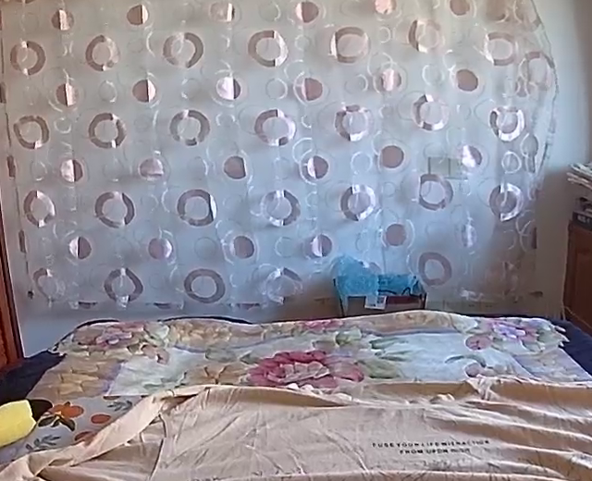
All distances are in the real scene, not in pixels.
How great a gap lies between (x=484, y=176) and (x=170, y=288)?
1.320 metres

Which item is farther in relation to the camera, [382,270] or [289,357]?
[382,270]

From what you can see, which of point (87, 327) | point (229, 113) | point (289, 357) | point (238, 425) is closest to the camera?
point (238, 425)

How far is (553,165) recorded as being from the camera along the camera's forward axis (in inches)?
87.50

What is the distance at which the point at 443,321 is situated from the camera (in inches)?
62.66

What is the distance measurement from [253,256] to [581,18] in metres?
1.771

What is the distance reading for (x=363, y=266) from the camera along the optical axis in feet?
7.378

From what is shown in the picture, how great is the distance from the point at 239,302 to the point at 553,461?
188.6 centimetres

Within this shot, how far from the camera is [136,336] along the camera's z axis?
1.422 metres

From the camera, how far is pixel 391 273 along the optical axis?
88.93 inches

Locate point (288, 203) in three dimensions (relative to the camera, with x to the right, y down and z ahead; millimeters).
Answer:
(-29, -145, 2207)

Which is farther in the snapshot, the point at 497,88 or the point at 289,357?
the point at 497,88

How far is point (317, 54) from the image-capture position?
211.8 cm

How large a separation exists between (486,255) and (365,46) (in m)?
0.946

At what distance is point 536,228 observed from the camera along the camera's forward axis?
7.384 ft

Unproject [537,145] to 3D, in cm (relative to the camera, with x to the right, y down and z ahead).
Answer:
(98.1, -43.2, 219.2)

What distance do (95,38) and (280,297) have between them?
1.262 m

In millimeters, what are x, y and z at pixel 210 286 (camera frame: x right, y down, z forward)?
(-334, 177, 2225)

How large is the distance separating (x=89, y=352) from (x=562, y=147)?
1.985 m

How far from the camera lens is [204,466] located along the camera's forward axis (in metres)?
0.410

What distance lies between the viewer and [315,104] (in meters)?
2.149

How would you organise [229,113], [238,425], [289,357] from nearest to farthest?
1. [238,425]
2. [289,357]
3. [229,113]
